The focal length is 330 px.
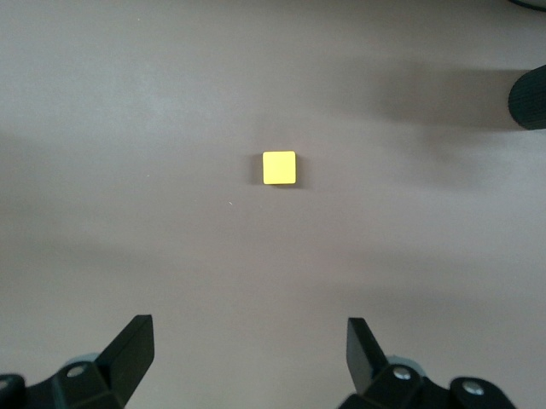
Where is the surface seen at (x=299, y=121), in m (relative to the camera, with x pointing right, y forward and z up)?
(0.041, 0.548, 0.140)

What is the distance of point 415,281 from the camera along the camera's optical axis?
578 mm

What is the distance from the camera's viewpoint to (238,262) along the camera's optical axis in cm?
58.3

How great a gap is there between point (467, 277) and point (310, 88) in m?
0.43

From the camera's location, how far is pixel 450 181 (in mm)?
554

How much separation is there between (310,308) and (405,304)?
16.8cm

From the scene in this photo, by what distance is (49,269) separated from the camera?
0.60 m

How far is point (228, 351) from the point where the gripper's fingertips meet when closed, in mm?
495

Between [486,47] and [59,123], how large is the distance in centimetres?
71.8

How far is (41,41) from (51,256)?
37.0 centimetres

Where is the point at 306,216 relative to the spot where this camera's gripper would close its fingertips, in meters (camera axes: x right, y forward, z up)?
(0.065, 0.405, 0.042)

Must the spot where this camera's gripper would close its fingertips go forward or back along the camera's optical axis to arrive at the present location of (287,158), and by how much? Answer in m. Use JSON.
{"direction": "forward", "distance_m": 0.345}

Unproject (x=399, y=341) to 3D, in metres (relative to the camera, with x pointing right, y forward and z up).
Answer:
(0.225, 0.593, -0.245)

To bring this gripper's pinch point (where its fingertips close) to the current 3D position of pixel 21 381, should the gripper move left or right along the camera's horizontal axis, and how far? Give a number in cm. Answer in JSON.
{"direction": "left", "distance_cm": 7.6}

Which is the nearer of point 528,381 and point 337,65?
point 337,65

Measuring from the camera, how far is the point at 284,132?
551mm

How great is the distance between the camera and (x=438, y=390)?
4.08 inches

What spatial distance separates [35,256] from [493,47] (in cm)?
86.1

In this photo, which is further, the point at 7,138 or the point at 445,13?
the point at 7,138

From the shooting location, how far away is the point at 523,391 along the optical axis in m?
0.60

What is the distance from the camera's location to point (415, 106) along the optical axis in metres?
0.54

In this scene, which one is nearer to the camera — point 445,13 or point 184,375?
point 445,13

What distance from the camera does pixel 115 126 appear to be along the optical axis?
1.830 feet

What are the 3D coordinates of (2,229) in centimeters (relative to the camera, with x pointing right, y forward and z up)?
(-49.1, 58.8, -4.3)

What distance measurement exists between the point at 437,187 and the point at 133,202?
1.713ft
